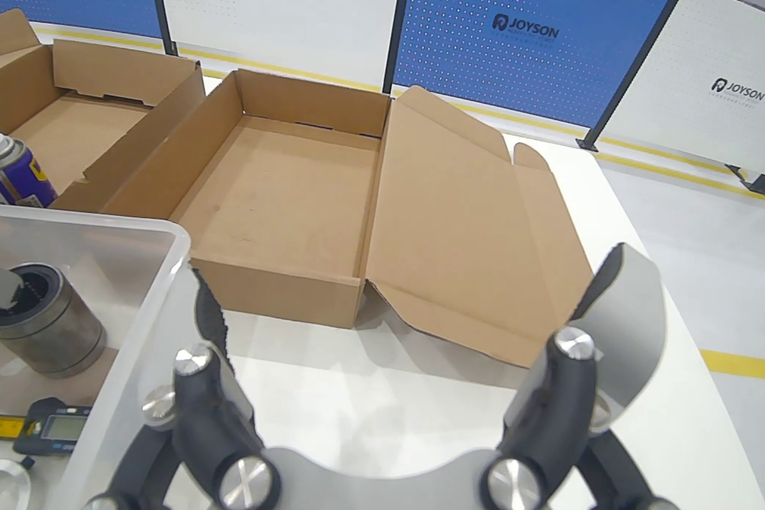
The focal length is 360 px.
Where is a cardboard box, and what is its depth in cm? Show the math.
Position in the image: (304, 191)
Edges: (143, 163), (581, 247)
Apparent size = sqrt((581 - 143)^2 + (247 - 163)^2) = 446 px
Actual size ≈ 48.3 cm
Depth = focal length * actual size / apparent size = 360 * 48.3 / 446 = 39.0 cm
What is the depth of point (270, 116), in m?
0.501
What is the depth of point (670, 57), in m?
1.990
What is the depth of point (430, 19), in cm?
205.1
